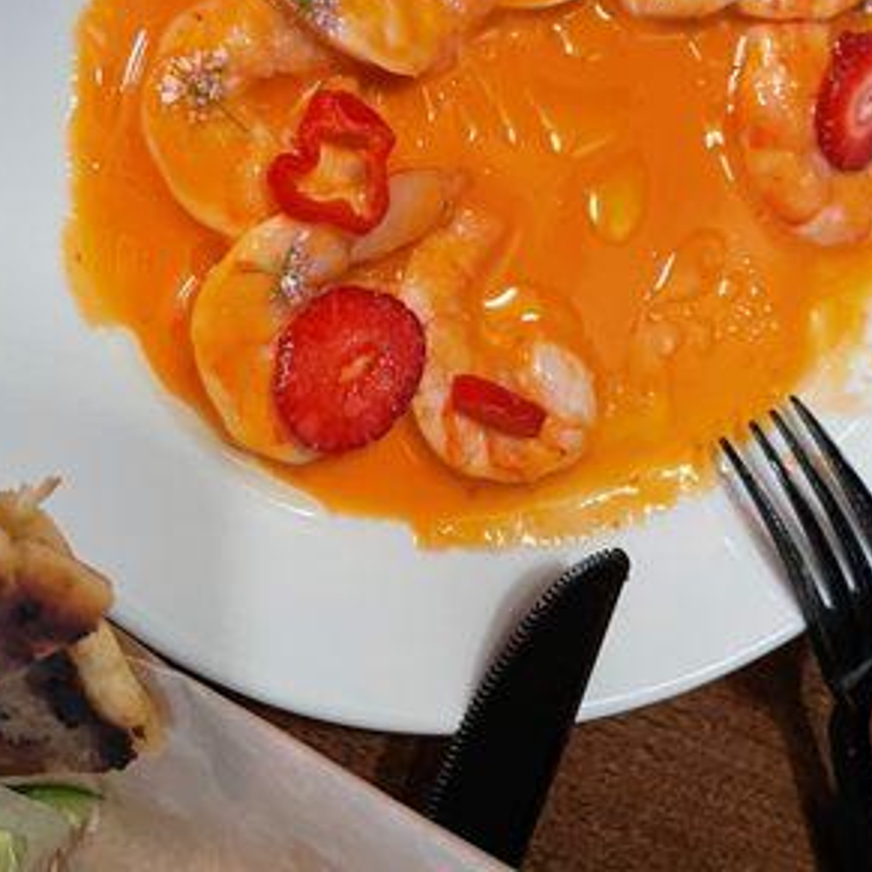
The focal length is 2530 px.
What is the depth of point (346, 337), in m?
0.532
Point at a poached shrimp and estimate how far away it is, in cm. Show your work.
Pixel: (283, 292)
Edges: (211, 403), (412, 169)
Size in the image = sqrt((412 - 211)^2 + (403 - 169)^2) = 308 px
Actual size ≈ 6.4 cm
Depth = focal length * actual size / size in the image = 2530 * 6.4 / 308 = 52.6 cm
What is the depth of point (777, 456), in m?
0.553
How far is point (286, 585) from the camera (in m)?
0.525
